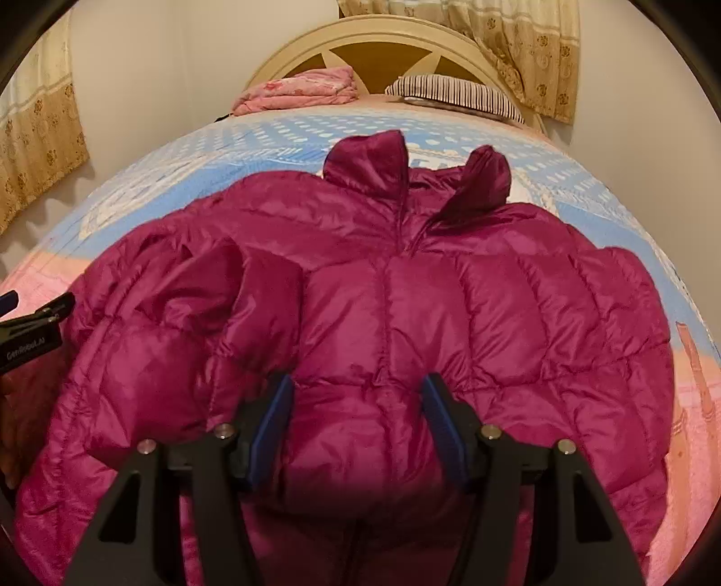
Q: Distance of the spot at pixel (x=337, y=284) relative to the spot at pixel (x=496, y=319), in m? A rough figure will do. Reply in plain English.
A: The distance separating the spot at pixel (x=496, y=319) and the spot at pixel (x=337, y=284) is roughly 0.10 m.
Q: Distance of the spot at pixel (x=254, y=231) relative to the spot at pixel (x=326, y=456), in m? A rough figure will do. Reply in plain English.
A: The distance separating the spot at pixel (x=326, y=456) and the spot at pixel (x=254, y=231) is roughly 0.15 m.
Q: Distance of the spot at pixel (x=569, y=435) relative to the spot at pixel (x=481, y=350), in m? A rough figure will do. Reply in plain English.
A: The distance separating the spot at pixel (x=481, y=350) and the spot at pixel (x=569, y=435) is roughly 0.07 m.
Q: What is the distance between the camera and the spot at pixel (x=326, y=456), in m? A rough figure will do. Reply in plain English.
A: The spot at pixel (x=326, y=456) has a depth from the camera of 0.10 m.
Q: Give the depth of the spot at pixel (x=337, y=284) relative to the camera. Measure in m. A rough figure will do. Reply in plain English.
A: The spot at pixel (x=337, y=284) appears at a camera distance of 0.16 m.
